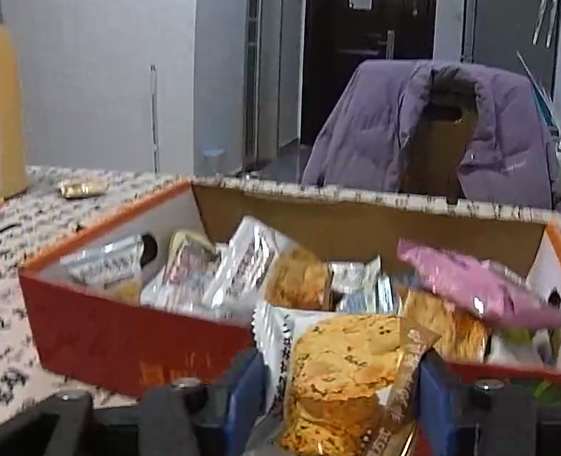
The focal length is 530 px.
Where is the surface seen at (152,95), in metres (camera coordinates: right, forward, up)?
(-0.746, 2.936, 0.753)

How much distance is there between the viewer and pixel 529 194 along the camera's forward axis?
3.750ft

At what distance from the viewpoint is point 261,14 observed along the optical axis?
383.2 centimetres

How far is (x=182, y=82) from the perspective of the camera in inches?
113.15

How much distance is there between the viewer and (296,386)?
0.131 metres

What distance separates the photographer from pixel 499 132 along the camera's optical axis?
1157 mm

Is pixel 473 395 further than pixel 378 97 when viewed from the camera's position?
No

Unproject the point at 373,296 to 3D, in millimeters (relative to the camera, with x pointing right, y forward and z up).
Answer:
(57, 323, -42)

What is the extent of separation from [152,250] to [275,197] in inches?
4.72

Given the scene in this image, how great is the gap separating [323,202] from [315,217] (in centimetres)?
1.5

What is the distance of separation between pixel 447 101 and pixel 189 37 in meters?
1.960

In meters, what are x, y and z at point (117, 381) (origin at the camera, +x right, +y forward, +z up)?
(-0.098, 0.296, -0.089)

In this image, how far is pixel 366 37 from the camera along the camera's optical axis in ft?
15.180

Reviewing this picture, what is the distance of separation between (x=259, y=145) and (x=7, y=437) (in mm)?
4100

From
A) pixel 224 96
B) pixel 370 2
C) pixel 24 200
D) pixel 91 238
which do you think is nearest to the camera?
pixel 91 238

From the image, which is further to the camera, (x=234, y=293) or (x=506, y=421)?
(x=234, y=293)

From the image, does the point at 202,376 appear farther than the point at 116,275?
No

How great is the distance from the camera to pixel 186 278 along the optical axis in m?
0.360

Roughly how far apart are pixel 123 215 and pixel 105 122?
288.8cm

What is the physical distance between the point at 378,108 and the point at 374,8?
3749mm

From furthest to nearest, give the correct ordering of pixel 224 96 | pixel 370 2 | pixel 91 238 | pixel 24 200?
pixel 370 2, pixel 224 96, pixel 24 200, pixel 91 238

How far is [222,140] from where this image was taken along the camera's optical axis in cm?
339.4

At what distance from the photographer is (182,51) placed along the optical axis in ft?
9.244
